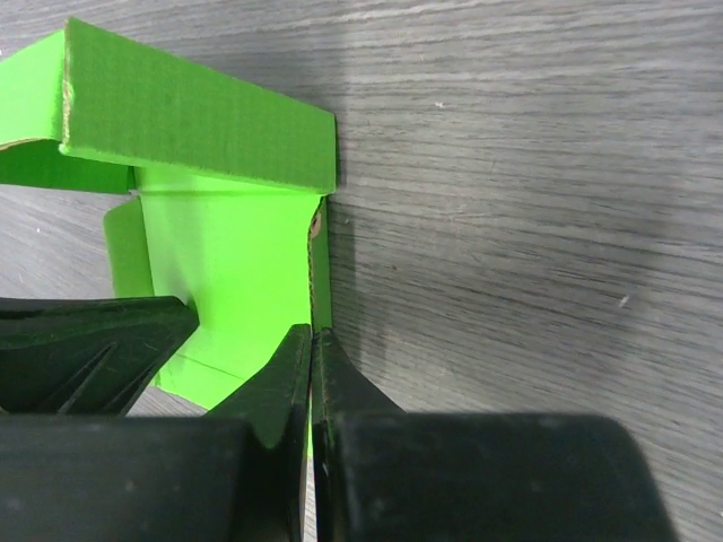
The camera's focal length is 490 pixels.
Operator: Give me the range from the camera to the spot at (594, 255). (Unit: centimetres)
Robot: 11.7 centimetres
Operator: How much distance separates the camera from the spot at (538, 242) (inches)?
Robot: 4.9 inches
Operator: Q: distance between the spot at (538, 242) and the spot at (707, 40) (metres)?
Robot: 0.050 metres
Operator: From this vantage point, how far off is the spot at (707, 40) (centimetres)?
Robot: 9.8 centimetres
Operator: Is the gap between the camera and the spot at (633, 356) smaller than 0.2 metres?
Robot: Yes
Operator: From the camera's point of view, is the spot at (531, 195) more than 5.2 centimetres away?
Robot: Yes
